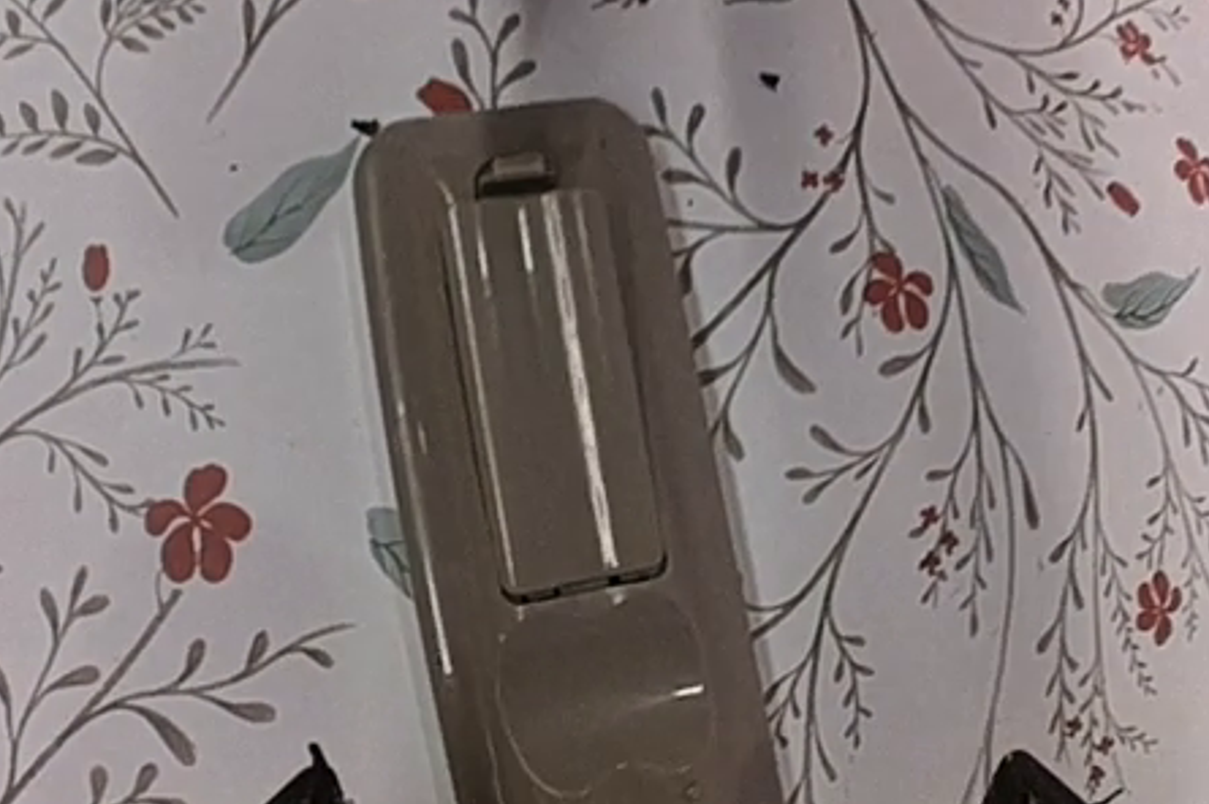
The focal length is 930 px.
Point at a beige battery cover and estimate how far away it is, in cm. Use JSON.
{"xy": [599, 691], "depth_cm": 12.2}
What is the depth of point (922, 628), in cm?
15.8
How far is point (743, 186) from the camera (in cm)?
17.0
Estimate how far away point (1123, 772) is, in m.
0.16
